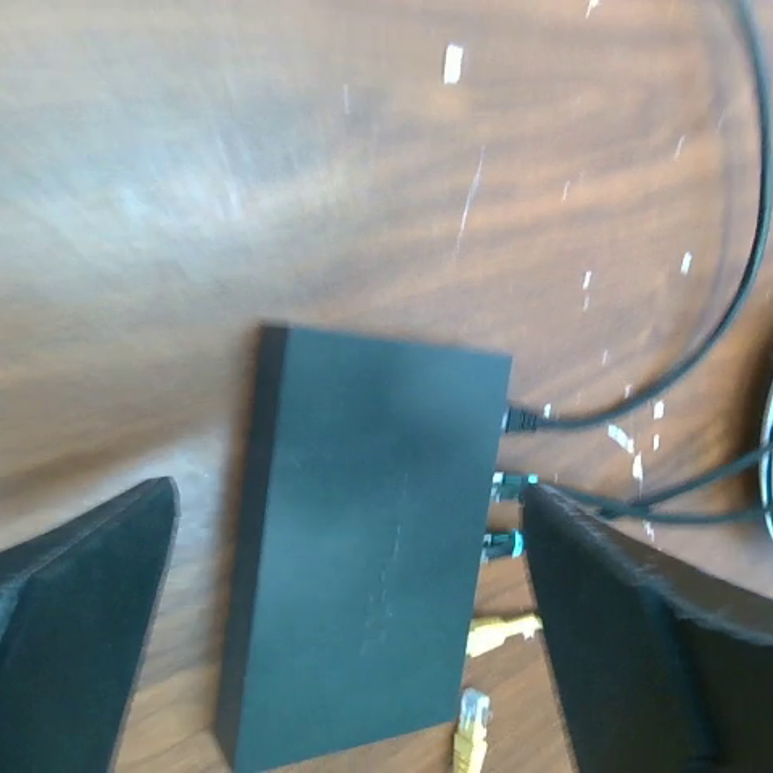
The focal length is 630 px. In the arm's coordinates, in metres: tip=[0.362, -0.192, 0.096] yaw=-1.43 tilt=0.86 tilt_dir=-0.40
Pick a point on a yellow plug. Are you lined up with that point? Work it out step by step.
Yellow plug: at (469, 741)
Spot straight below the gripper: (227, 431)
Offset right in the picture ≈ 0.112 m
Offset up in the picture ≈ -0.160 m
Picture right, in the arm's axes = (cos(yaw), sin(yaw)) = (cos(-1.43), sin(-1.43)) = (0.140, -0.990)
Picture up, in the arm's axes = (-sin(yaw), cos(yaw)) = (0.990, 0.140)
Move = offset right × picture right + offset up × picture up = 0.112 × (0.140, -0.990) + (-0.160) × (0.990, 0.140) = (-0.143, -0.133) m
New position = tip + move = (0.362, -0.192) + (-0.143, -0.133) = (0.219, -0.325) m
Distance to move = √((-0.143)² + (-0.133)²) = 0.195 m
Lined up (within 0.02 m)? 0.195 ≥ 0.02, so no
